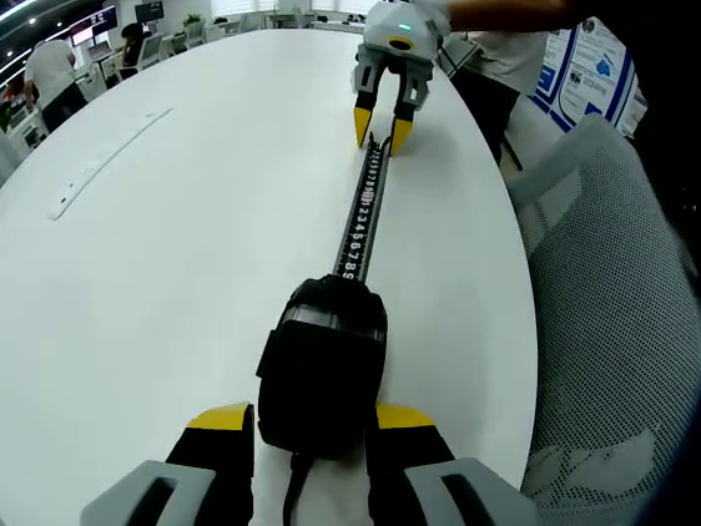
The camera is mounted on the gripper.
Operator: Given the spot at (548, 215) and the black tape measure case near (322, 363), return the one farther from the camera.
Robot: The spot at (548, 215)
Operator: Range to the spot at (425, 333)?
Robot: Roughly 17.8 cm
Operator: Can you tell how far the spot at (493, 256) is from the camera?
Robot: Roughly 22.6 cm
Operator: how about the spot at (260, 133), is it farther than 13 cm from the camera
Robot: Yes
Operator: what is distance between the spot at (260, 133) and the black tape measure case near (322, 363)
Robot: Roughly 31.2 cm
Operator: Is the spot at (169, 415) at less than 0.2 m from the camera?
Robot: Yes
